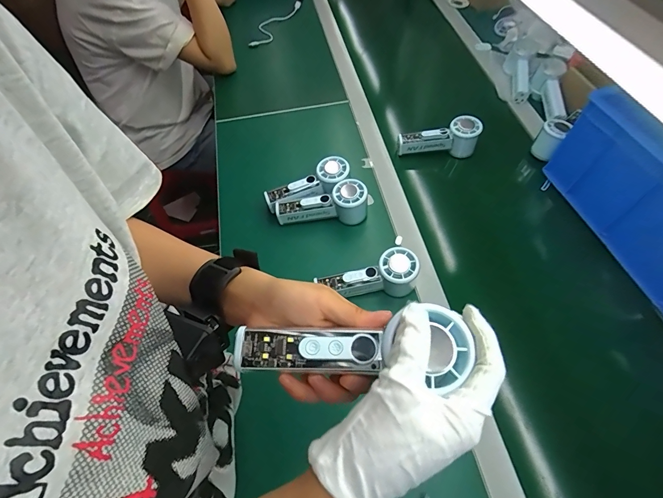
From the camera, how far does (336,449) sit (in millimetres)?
183

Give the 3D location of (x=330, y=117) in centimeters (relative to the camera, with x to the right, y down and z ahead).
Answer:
(-0.2, -31.1, 82.5)

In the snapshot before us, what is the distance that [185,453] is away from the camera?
0.232 metres

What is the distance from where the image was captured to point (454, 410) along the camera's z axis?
19.3 centimetres

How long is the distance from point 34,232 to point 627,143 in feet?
2.141

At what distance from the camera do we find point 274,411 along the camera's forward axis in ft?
1.348

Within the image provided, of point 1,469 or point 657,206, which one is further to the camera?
point 657,206

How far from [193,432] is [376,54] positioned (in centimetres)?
195.9

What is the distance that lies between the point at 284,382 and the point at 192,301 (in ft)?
0.377

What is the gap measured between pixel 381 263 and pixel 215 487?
0.327 m

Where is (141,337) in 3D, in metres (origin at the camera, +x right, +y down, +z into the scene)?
(-0.115, 0.054, 0.211)

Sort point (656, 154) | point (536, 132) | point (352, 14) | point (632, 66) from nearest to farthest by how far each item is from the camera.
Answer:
point (632, 66) < point (656, 154) < point (536, 132) < point (352, 14)

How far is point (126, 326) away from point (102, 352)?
0.061 feet

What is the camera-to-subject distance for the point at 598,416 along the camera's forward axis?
557mm

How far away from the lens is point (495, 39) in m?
0.890

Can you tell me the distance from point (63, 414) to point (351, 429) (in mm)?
140

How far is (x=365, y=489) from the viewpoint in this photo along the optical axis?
176mm

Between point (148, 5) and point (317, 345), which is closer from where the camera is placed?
point (317, 345)

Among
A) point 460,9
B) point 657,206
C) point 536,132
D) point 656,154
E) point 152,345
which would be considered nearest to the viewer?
point 152,345

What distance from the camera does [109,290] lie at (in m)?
0.196

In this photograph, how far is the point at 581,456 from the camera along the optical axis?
579mm

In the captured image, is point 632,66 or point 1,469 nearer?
point 1,469

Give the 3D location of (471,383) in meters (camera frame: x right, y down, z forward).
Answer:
(0.081, 0.078, 0.201)
